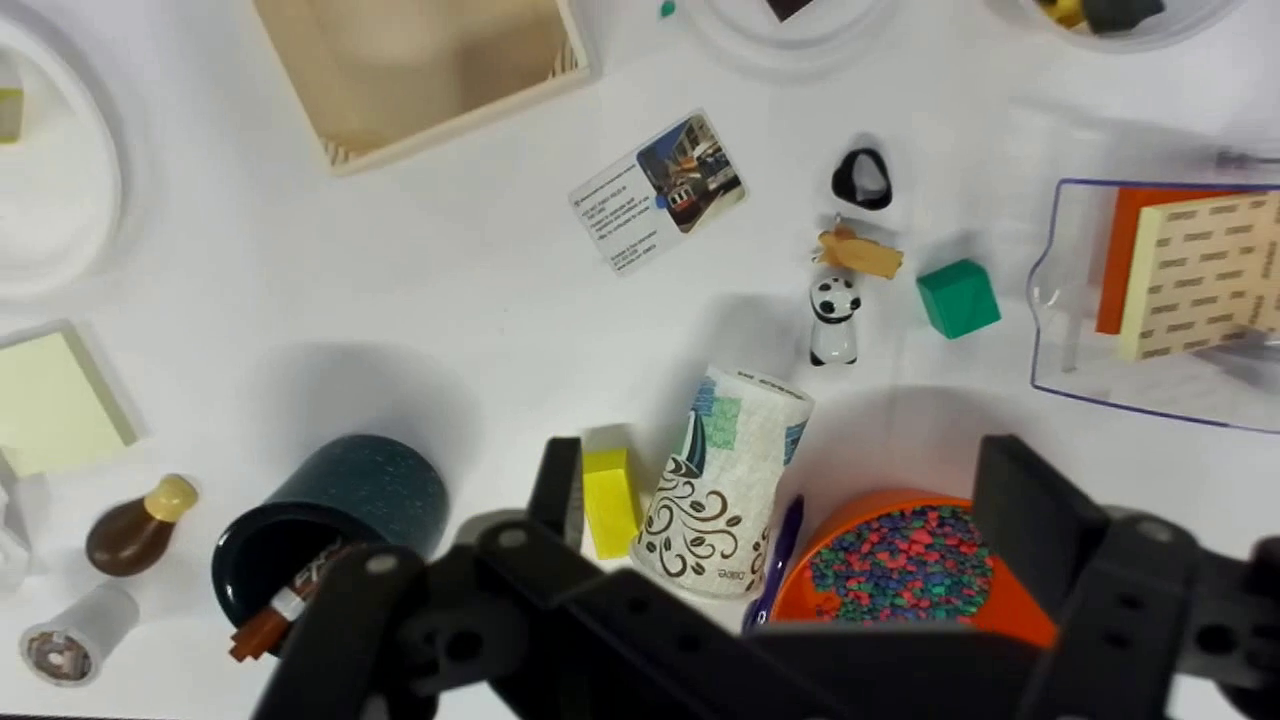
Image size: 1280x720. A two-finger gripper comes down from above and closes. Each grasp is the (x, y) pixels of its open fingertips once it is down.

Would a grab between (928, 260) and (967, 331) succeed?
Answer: Yes

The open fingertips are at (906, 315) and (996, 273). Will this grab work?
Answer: Yes

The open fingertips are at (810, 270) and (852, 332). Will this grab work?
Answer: No

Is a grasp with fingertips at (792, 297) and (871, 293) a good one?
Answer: Yes

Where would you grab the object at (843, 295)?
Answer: [[792, 306], [872, 297]]

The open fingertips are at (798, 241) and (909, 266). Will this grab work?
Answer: Yes

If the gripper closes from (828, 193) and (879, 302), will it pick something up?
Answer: No

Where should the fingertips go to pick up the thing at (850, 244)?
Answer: [[798, 252], [912, 245]]

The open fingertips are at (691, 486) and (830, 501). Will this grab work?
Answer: No

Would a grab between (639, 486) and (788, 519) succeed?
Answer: Yes

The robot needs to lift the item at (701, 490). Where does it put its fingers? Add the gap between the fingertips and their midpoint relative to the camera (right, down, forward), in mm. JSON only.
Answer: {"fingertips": [[652, 456], [789, 493]], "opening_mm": 79, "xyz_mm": [42, 60, 402]}

